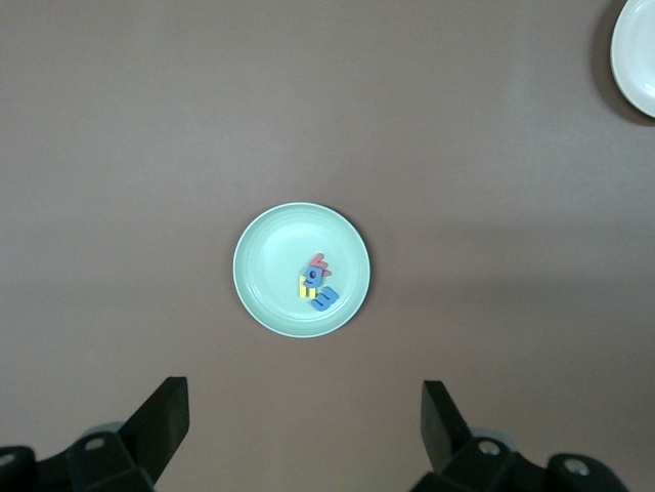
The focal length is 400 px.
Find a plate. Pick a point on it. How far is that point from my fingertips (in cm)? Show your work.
Where the fingertips would meet: pixel (305, 400), depth ≈ 16.4 cm
Plate: pixel (278, 246), depth ≈ 59.4 cm
Ahead = object depth − fingertip depth = 59.4 − 16.4 = 43.0 cm
Right of the fingertips ≈ -6.7 cm
Down from the fingertips ≈ -6.8 cm
Total distance = √(ahead² + right² + down²) = √(43.0² + (-6.7)² + (-6.8)²) = 44.0 cm
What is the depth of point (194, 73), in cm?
56.7
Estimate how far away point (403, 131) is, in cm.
56.4
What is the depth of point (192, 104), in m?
0.57
